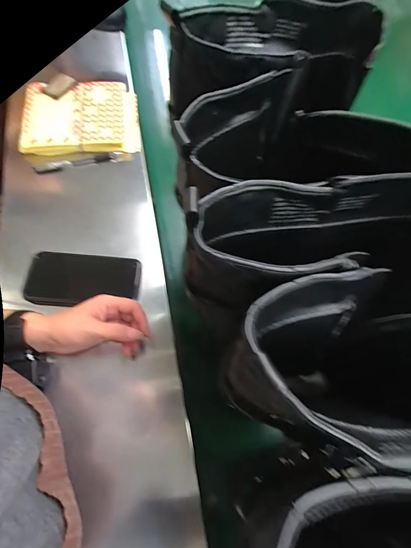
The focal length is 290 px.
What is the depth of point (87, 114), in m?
0.518
